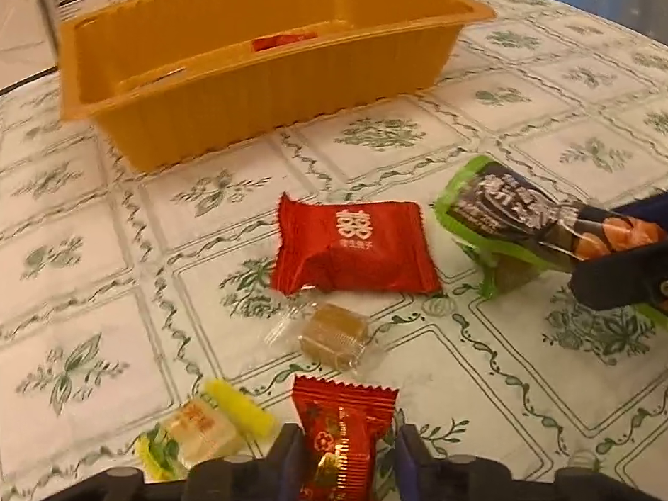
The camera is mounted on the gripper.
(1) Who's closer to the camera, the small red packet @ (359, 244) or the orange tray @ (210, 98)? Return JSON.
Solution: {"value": "small red packet"}
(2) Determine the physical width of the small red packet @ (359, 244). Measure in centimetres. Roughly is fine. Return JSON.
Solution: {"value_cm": 4}
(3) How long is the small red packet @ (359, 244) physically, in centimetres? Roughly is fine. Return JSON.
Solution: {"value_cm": 6}
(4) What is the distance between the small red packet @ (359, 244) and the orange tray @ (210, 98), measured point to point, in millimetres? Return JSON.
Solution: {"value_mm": 137}
